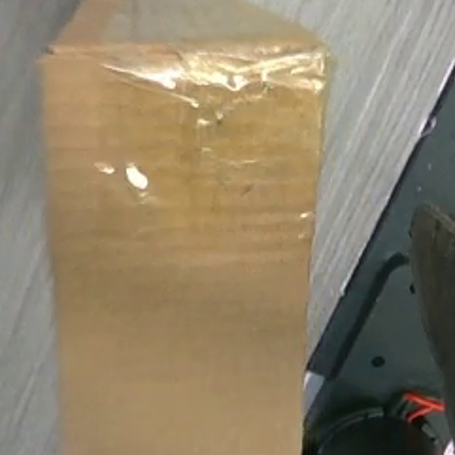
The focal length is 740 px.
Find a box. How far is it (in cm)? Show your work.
Location: (182, 93)
Opposite edges: (50, 239), (312, 229)
Size in pixels = √((312 - 50)² + (239 - 229)²) = 262 px
Actual size ≈ 4.9 cm
Distance from the camera = focal length × actual size / size in pixels = 740 × 4.9 / 262 = 13.8 cm
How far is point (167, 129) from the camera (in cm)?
13.3
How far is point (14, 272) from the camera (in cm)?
32.8
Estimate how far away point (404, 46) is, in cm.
32.5
